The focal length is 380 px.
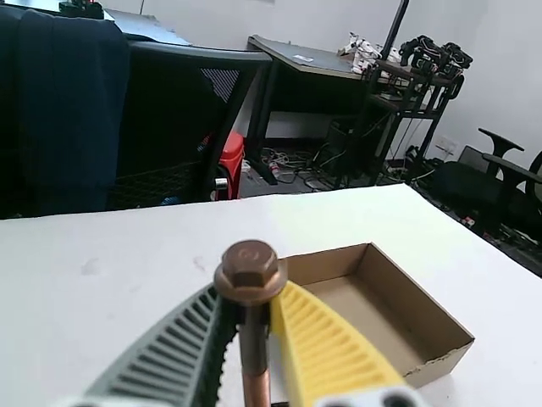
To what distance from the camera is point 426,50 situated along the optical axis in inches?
81.07

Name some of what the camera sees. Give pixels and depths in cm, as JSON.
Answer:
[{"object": "box", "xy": [423, 326], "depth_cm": 40.4}, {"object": "copper bolt", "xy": [251, 318], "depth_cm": 12.0}]

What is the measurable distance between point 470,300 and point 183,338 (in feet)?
1.61

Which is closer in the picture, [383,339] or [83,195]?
[383,339]

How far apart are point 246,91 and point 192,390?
677 millimetres

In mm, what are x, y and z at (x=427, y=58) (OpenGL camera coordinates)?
(839, 794, -2074)

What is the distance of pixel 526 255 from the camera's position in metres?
2.16

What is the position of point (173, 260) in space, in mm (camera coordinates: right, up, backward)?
(-113, -64, -438)

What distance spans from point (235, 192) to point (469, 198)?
109.6 centimetres

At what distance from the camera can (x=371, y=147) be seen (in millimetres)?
2631

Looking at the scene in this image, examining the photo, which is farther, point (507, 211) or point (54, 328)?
point (507, 211)

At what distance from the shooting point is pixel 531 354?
427 mm

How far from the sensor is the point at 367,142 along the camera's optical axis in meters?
2.62

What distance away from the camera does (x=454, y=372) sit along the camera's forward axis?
0.38 metres

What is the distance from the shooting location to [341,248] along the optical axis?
1.440 feet

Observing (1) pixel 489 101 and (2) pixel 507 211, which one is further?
(1) pixel 489 101

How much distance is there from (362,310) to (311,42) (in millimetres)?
2514

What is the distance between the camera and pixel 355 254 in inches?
18.05
